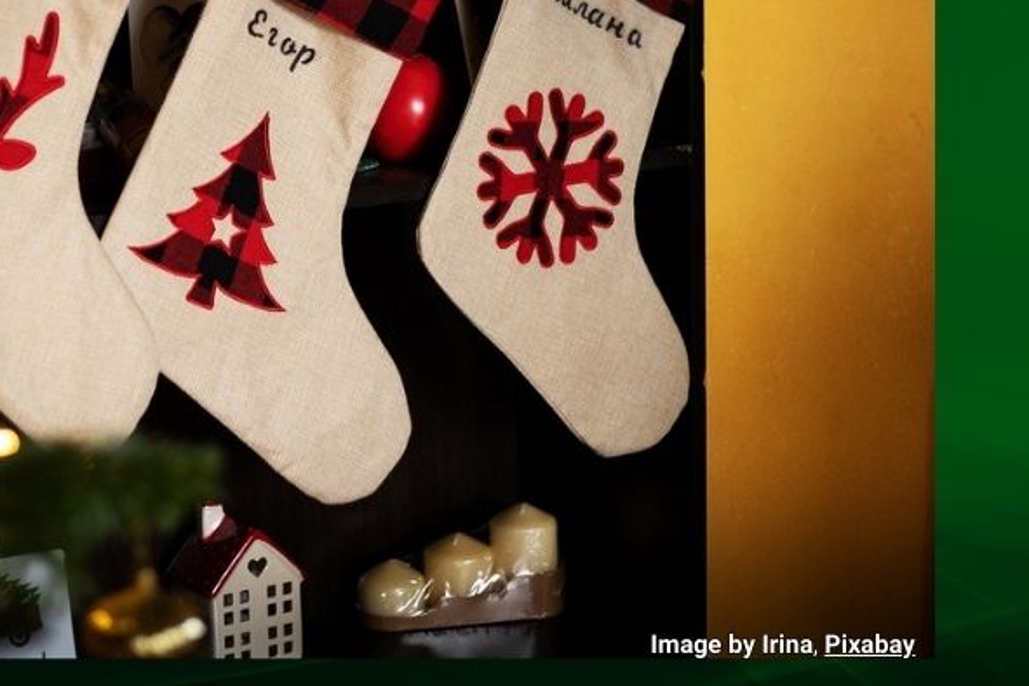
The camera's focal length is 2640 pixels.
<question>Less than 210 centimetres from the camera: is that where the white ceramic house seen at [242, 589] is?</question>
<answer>Yes</answer>
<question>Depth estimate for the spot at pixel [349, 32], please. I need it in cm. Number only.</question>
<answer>160</answer>
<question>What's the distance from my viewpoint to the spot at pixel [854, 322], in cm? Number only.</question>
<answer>169</answer>
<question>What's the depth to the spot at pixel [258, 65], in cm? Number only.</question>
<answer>158</answer>
